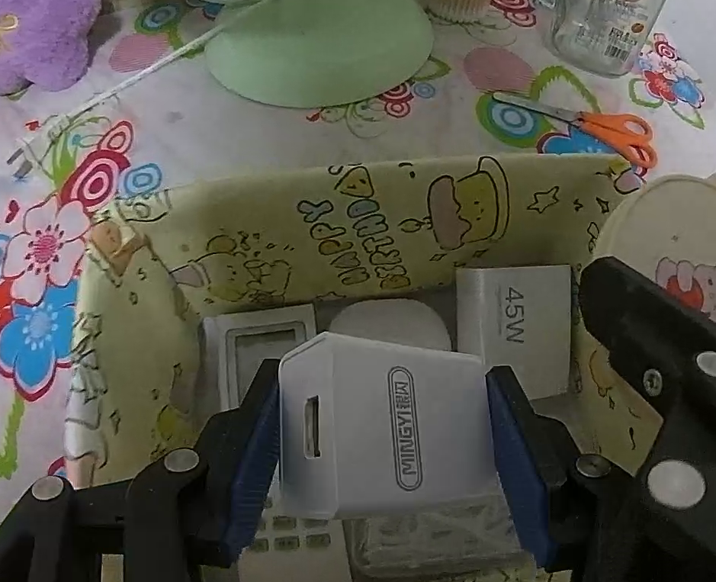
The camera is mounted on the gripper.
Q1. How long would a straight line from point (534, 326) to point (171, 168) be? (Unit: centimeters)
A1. About 22.8 cm apart.

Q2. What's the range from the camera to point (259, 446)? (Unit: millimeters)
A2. It's 84 mm away.

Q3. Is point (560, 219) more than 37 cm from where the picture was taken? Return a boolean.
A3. False

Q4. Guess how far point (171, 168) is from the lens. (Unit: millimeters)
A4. About 270 mm.

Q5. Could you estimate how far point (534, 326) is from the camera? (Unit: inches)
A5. Depth: 7.1 in.

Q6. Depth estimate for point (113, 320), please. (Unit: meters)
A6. The depth is 0.137 m.

